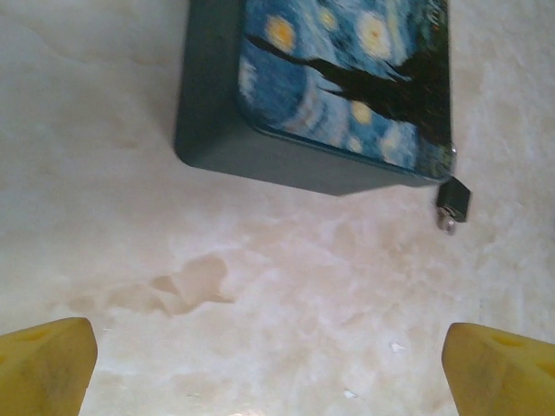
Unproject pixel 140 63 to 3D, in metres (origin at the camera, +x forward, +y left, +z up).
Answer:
(0.180, 0.069, 0.073)

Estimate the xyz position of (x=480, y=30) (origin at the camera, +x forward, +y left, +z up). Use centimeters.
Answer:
(38.2, -21.2, 18.5)

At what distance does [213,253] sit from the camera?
192 millimetres

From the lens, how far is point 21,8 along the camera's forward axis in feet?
0.503

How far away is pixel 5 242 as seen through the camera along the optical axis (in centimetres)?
14.3

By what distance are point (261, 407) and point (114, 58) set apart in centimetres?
19.7

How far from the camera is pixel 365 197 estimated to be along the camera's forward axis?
0.260m

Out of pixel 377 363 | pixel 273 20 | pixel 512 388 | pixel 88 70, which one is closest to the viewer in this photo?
pixel 512 388

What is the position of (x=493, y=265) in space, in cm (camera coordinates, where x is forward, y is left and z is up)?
(34.7, -20.4, -5.4)

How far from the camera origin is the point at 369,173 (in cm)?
17.4

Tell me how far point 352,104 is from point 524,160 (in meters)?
0.350

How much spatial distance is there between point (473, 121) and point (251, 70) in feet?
0.997

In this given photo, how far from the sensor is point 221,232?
19.6 centimetres

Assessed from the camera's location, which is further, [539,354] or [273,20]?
[273,20]

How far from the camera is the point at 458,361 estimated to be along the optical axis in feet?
0.294

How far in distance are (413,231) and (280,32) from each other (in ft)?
0.663

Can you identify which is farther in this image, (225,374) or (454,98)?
(454,98)

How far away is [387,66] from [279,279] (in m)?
0.127

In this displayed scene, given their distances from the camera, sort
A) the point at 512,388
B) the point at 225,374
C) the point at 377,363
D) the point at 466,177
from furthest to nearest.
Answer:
the point at 466,177 → the point at 377,363 → the point at 225,374 → the point at 512,388

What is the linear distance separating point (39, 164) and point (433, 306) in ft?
0.927

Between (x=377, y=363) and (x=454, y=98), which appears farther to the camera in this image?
(x=454, y=98)

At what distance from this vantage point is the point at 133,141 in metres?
0.175

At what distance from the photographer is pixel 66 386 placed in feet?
0.267
